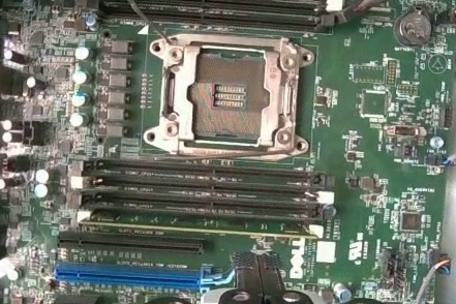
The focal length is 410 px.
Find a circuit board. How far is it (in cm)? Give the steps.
Location: (370, 86)
Opposite edges: (1, 150), (443, 173)
Apparent span = √((443 - 1)² + (173 - 150)²) = 443 px
True span ≈ 28.6 cm
Distance = focal length × true span / apparent span = 410 × 28.6 / 443 = 26.5 cm
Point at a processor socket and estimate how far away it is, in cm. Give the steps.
Location: (230, 87)
Opposite edges: (161, 93), (296, 100)
Apparent span = √((296 - 161)² + (100 - 93)²) = 135 px
True span ≈ 8.4 cm
Distance = focal length × true span / apparent span = 410 × 8.4 / 135 = 25.5 cm
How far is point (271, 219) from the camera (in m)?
0.260
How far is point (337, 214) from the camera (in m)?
0.264
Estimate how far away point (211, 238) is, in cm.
26.4
